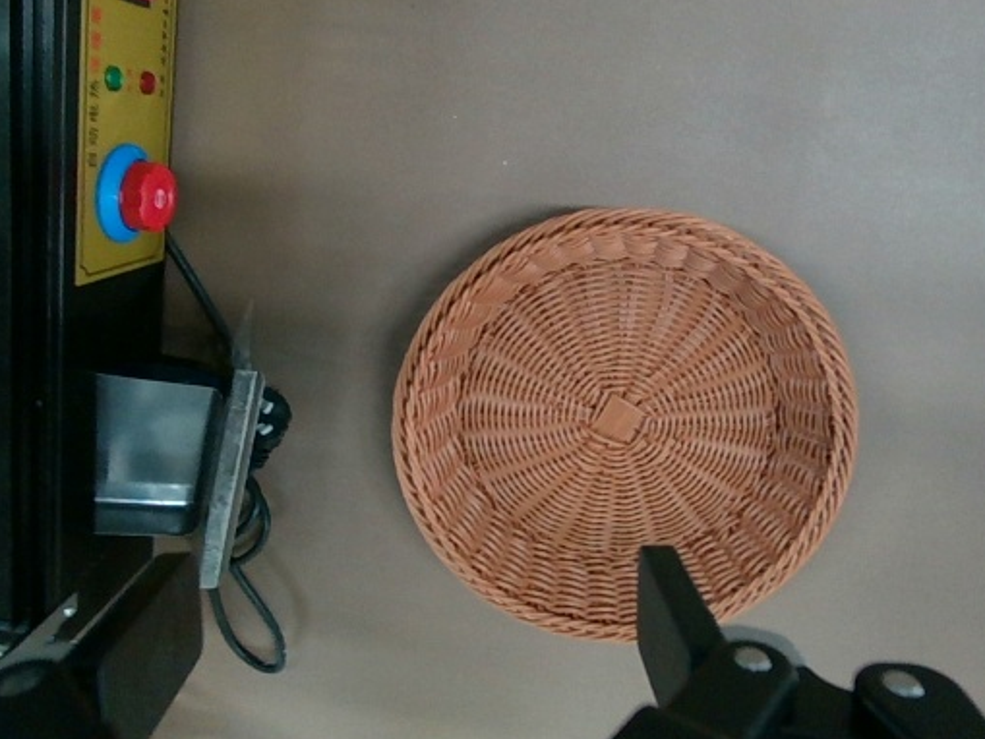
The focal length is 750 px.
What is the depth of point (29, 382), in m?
0.40
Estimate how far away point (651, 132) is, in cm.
48.7
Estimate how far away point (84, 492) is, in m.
0.45
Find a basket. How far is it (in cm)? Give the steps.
Position in the image: (627, 382)
Endpoints: (393, 424), (854, 424)
Span in the image = 854 − 393 = 461 px
True span ≈ 29.0 cm
Depth = focal length × true span / span in the image = 750 × 29.0 / 461 = 47.2 cm
